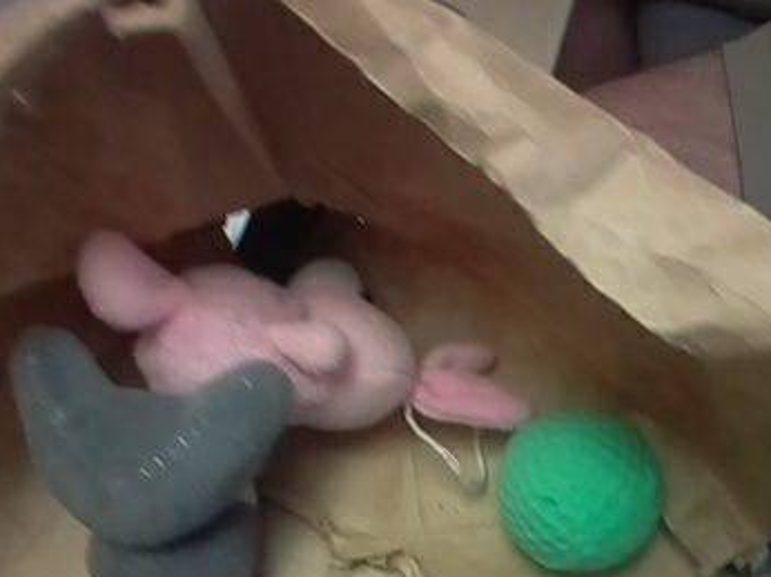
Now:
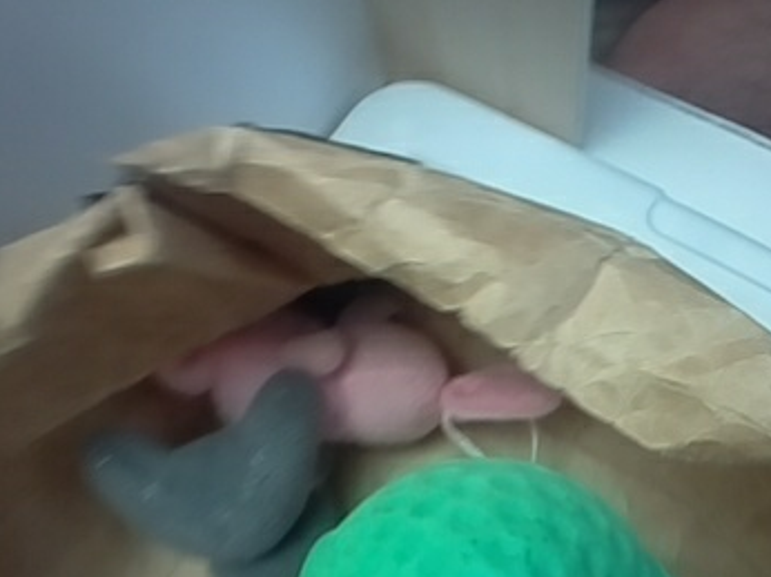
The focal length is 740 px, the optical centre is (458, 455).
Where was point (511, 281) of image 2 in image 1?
[542, 144]
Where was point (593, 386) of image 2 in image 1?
[604, 263]
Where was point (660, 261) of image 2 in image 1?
[676, 160]
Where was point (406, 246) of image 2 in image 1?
[446, 87]
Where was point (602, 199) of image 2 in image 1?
hidden
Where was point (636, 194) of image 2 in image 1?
hidden
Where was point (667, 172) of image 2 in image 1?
hidden
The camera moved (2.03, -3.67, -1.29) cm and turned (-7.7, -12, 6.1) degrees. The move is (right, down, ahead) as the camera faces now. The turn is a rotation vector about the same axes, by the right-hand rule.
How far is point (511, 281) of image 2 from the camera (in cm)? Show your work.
Same point in image 1: (542, 144)
Lens distortion: small
Corrected for the turn = (542, 144) rotated by (7.7, 12, -6.1) degrees = (673, -16)
Shift in y = -16 - 281 = -297 px
Pixels from centre = -16 - 455 = -471 px
Depth = (focal length · move down - pixels from centre · move ahead) / shift = (740 · (-3.67) - (-471) · (-1.29)) / (-297) = (-2715.8 - 607.59) / (-297) = -3323.39 / (-297) = 11.2 cm
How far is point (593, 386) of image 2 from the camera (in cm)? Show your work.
Same point in image 1: (604, 263)
Lens distortion: small
Corrected for the turn = (604, 263) rotated by (7.7, 12, -6.1) degrees = (756, 110)
Shift in y = 110 - 386 = -276 px
Pixels from centre = 110 - 455 = -345 px
Depth = (focal length · move down - pixels from centre · move ahead) / shift = (740 · (-3.67) - (-345) · (-1.29)) / (-276) = (-2715.8 - 445.05) / (-276) = -3160.85 / (-276) = 11.5 cm
